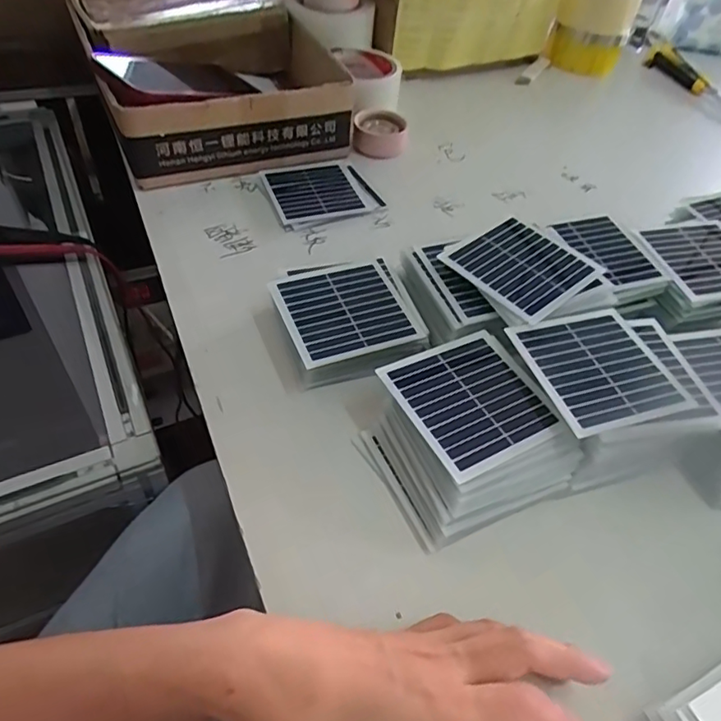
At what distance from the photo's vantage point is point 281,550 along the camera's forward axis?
12.47 inches

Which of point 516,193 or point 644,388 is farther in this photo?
point 516,193

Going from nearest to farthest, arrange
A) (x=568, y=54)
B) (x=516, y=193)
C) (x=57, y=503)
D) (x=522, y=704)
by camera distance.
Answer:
1. (x=522, y=704)
2. (x=57, y=503)
3. (x=516, y=193)
4. (x=568, y=54)

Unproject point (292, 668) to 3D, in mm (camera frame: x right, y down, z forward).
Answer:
(-27, 124, 225)

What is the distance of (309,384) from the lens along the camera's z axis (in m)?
0.394

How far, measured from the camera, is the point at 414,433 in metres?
0.343

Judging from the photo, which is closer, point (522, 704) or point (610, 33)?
point (522, 704)

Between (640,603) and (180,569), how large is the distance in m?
0.292

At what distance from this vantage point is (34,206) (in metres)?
0.877

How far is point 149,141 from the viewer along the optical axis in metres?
0.514

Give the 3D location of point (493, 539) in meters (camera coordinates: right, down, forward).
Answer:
(0.079, 0.106, 0.331)

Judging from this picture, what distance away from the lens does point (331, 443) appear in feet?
1.207

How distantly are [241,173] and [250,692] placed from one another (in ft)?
1.575

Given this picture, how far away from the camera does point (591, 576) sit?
0.329 metres

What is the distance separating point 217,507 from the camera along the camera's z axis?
15.52 inches

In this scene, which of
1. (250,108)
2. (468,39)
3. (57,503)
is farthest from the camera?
(468,39)

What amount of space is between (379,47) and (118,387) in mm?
592

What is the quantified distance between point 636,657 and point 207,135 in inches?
20.86

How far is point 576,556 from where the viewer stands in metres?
0.332

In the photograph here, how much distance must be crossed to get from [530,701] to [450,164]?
539 mm

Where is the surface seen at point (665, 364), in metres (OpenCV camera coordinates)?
(0.205, 0.002, 0.376)

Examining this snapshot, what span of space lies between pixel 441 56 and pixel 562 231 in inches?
17.06
